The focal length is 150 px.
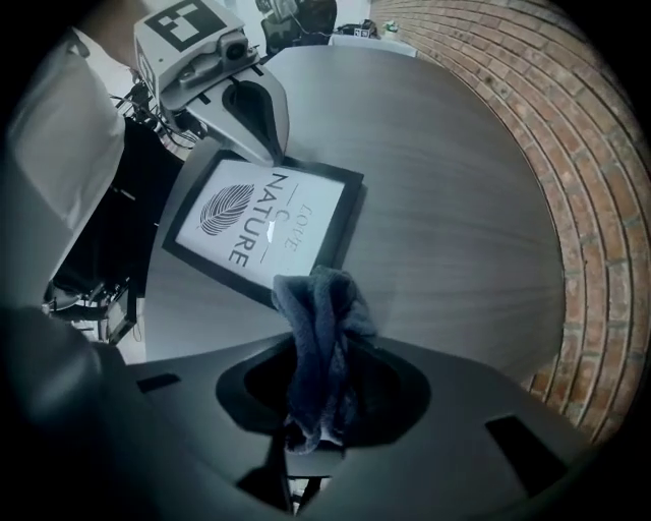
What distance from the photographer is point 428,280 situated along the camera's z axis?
13.8 centimetres

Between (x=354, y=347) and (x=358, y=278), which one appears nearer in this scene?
(x=354, y=347)

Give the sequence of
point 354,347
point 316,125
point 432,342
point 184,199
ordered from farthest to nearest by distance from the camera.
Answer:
point 316,125
point 184,199
point 432,342
point 354,347

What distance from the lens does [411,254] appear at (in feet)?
0.472

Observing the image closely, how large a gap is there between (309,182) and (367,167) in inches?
2.91

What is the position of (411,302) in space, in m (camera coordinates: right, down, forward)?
(0.084, 0.045, 0.134)

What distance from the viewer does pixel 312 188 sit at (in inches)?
6.17

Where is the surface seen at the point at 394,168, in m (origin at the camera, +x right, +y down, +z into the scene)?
(0.087, -0.110, 0.167)

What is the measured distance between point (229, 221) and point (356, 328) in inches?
6.39

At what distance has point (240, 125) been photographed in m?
0.104

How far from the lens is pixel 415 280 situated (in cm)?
13.8

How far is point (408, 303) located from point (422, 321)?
0.024 m

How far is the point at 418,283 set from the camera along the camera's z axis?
13.8cm

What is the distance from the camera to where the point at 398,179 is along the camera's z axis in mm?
163

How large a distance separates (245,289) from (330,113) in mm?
281

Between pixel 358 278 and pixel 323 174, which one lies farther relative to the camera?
pixel 323 174

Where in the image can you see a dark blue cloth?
(320, 315)

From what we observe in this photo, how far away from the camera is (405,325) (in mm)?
130
